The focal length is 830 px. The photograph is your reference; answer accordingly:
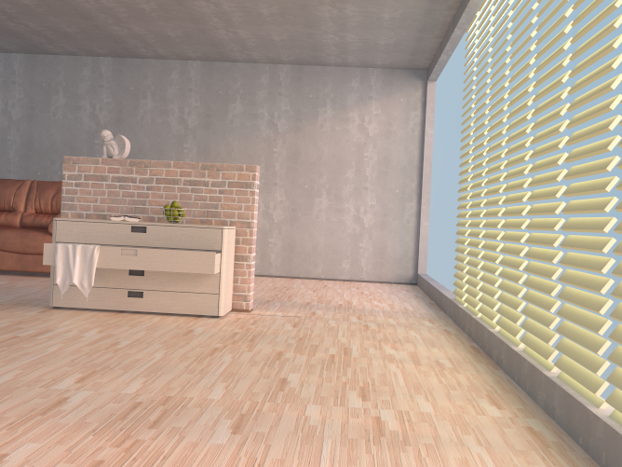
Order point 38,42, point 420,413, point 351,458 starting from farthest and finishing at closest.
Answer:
point 38,42 > point 420,413 > point 351,458

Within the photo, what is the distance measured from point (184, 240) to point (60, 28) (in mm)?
3830

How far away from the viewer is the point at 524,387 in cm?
353

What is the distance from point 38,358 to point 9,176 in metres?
6.56

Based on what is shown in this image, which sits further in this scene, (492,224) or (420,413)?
(492,224)

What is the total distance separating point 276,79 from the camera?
9.55 meters

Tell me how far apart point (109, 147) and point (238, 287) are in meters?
1.39

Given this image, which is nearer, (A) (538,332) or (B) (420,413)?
(B) (420,413)

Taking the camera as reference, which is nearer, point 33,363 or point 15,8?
point 33,363

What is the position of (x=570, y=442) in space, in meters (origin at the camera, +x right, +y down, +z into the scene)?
(0.85, 0.68, 2.72)

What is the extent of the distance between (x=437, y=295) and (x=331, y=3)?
8.68 feet

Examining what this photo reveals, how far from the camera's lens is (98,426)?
8.58ft

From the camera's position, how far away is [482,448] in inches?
102

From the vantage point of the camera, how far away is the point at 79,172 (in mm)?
5977

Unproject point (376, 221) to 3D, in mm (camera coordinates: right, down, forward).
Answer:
(757, -140, 9516)

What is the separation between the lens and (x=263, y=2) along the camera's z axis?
683 cm

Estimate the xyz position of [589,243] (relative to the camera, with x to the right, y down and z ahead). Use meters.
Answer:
(0.94, 0.03, 2.78)

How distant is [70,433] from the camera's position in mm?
2513

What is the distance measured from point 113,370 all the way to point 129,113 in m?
6.55

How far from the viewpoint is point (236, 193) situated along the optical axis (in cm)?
592

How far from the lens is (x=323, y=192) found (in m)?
9.54

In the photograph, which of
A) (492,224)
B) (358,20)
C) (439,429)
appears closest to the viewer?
(439,429)

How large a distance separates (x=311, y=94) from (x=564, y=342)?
6.83m
